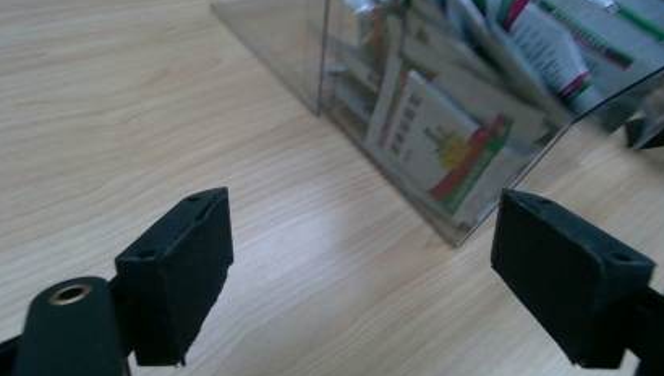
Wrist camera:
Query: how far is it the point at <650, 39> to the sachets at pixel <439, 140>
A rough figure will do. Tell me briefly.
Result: 13 cm
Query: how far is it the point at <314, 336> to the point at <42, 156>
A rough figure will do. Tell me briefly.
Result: 19 cm
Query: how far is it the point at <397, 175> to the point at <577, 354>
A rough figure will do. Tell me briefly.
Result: 15 cm
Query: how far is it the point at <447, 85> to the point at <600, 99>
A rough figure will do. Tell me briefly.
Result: 8 cm
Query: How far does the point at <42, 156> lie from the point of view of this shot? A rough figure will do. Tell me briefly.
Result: 21 cm from the camera.
